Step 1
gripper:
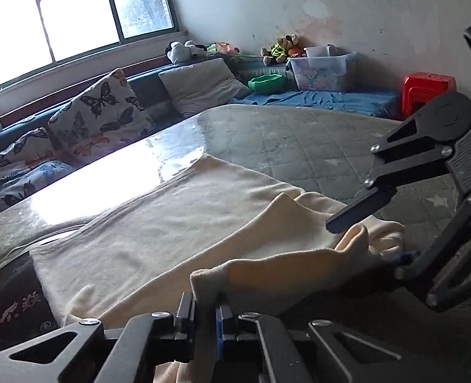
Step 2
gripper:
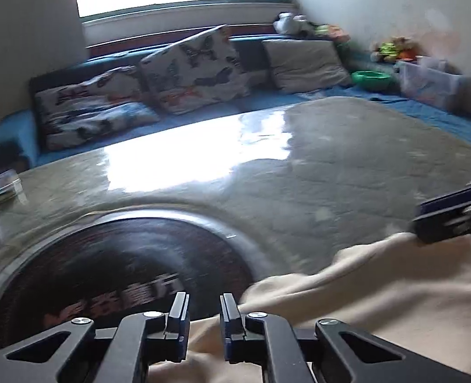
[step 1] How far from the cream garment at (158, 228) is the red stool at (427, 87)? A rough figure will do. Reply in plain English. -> Best guess: 1.8 m.
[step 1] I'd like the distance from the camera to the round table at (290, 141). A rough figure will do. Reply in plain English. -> Somewhere near 0.5 m.
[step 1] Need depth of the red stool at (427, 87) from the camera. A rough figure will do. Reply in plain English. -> Estimated at 1.6 m.
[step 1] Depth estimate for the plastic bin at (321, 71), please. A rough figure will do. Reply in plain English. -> Close to 2.1 m.
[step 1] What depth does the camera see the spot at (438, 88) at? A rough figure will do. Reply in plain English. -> 1.5 m.
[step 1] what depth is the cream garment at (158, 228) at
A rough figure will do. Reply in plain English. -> It's roughly 0.4 m from the lens.
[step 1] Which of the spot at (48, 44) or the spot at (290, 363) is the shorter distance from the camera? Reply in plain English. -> The spot at (290, 363), I think.
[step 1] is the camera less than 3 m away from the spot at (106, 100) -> yes
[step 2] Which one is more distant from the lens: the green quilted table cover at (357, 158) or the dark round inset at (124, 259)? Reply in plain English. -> The green quilted table cover, I'd say.
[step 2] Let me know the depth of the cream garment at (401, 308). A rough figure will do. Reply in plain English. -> Looks like 0.2 m.
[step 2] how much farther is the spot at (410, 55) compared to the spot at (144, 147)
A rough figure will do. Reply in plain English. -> Estimated 1.5 m.
